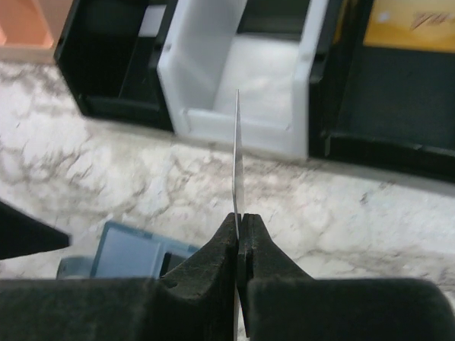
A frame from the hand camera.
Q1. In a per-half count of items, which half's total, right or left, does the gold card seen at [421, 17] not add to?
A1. left

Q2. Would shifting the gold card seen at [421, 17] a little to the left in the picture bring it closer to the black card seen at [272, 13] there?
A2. yes

